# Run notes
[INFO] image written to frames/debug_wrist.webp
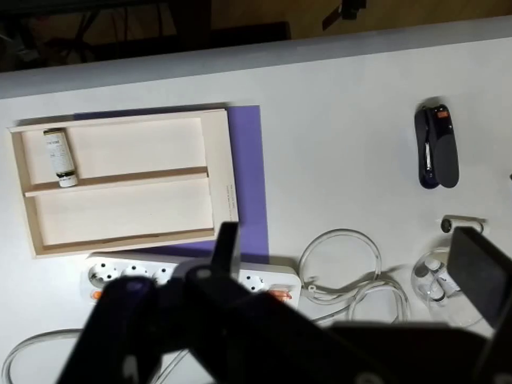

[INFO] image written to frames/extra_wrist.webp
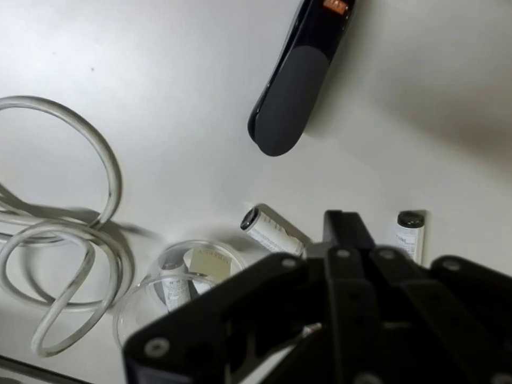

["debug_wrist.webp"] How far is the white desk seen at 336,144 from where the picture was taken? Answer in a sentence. From where the picture was taken, the white desk seen at 336,144 is about 603 mm away.
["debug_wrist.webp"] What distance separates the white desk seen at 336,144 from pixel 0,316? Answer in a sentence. The actual distance between the white desk seen at 336,144 and pixel 0,316 is close to 559 mm.
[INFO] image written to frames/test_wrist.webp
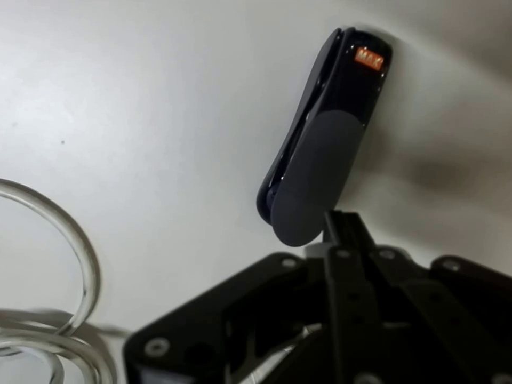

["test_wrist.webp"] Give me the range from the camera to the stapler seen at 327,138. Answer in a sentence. The distance from the camera to the stapler seen at 327,138 is 211 mm.
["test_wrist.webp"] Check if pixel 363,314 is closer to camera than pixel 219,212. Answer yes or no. Yes
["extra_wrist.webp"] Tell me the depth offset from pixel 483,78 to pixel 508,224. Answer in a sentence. Along the optical axis, pixel 508,224 is offset behind pixel 483,78 by 54 mm.
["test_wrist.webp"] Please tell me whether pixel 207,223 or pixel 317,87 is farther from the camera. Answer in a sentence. Between pixel 207,223 and pixel 317,87, the more distant from the lens is pixel 207,223.
